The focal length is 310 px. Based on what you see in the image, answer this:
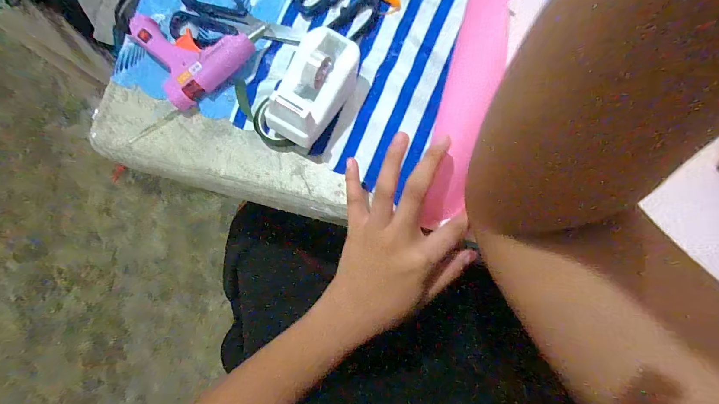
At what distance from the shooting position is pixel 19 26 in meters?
0.62

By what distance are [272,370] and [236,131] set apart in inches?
9.25

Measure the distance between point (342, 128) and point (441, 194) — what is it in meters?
0.13

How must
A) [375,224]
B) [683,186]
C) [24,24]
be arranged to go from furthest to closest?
[24,24] → [683,186] → [375,224]

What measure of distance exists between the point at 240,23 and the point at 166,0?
91mm

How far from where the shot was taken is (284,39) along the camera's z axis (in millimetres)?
340

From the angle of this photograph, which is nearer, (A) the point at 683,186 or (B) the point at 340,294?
(B) the point at 340,294

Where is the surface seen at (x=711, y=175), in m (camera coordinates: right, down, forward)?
(0.321, -0.024, 0.285)

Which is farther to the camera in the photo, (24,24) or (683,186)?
(24,24)

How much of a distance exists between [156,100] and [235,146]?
10.8cm

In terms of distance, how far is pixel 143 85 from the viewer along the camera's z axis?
1.142 ft

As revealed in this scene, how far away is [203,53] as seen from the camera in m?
0.32

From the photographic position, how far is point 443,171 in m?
0.24

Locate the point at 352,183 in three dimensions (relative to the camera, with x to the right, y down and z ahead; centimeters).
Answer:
(-0.6, -1.6, 27.4)

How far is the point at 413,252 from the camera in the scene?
243mm

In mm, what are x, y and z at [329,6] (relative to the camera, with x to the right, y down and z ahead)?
(-33, -216, 346)

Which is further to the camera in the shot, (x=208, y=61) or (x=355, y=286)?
(x=208, y=61)

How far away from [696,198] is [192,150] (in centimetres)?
49.9

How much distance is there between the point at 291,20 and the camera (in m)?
0.34

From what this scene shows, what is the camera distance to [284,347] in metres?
0.28

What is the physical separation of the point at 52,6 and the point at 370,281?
0.82m

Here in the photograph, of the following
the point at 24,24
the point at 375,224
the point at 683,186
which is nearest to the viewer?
the point at 375,224

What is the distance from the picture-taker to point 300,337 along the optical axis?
27.5 centimetres
